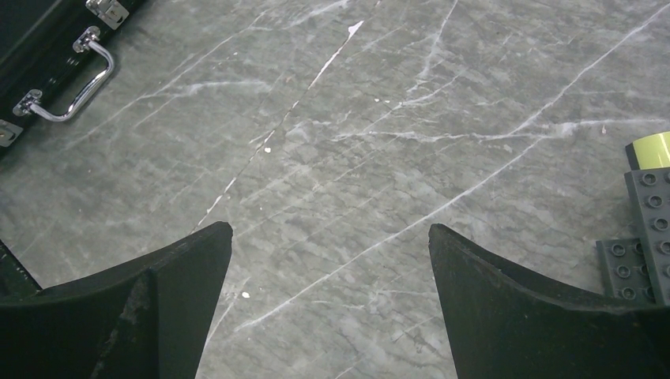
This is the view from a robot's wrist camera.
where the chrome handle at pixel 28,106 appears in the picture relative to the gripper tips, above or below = above
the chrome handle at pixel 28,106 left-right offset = 34.3 centimetres left
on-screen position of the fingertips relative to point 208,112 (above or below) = below
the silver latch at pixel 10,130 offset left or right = 36.5 centimetres left
